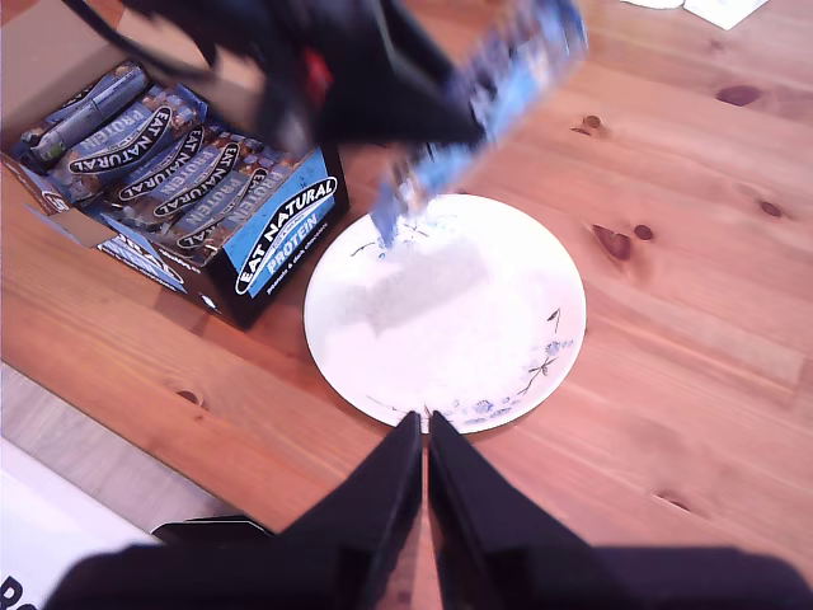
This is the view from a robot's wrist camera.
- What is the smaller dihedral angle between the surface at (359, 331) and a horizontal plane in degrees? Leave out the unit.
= 14
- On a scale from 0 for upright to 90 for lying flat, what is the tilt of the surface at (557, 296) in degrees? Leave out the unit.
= 45
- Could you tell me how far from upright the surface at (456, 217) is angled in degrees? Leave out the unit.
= 37
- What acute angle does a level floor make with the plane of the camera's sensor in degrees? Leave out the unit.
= 31
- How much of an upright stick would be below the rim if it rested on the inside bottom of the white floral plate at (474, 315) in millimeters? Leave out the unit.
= 29
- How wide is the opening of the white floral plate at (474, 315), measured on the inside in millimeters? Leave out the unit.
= 183
